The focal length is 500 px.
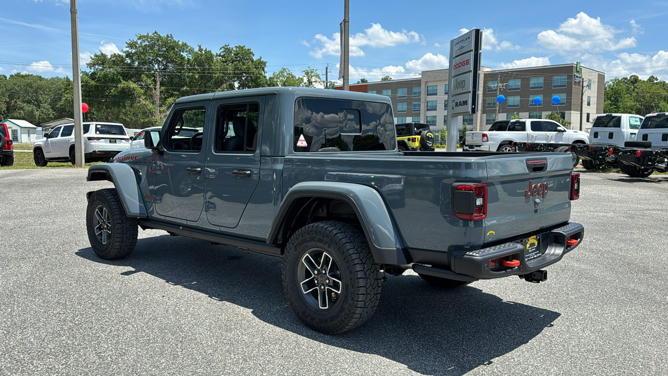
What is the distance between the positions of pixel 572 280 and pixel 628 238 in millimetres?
2840

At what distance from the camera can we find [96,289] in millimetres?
4855

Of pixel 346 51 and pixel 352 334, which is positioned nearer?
pixel 352 334

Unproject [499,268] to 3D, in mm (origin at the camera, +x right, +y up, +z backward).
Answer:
(1087, -527, -3293)

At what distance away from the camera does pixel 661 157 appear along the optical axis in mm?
15773

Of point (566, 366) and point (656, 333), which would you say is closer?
point (566, 366)

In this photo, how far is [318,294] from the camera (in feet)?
12.7

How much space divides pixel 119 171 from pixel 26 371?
9.74ft

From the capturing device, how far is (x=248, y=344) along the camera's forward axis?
362 centimetres

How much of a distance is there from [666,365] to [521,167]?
5.25 feet

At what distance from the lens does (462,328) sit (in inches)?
158

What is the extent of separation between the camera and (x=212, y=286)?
5045 millimetres

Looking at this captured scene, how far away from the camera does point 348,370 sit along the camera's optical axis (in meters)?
3.23

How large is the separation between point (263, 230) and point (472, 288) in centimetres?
229

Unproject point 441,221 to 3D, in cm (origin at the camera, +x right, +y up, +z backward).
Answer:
(70, -22, -328)

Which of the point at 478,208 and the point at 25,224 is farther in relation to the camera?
the point at 25,224

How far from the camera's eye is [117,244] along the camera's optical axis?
18.9ft

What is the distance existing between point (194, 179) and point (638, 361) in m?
3.98

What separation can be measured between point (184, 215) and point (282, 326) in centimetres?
180

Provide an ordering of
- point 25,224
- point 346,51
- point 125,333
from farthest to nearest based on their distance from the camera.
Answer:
point 346,51
point 25,224
point 125,333

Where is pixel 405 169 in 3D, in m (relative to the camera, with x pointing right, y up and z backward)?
(0.49, 0.13, -3.42)

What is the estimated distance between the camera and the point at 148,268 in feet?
18.7

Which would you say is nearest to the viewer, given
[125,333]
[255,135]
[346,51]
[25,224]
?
[125,333]
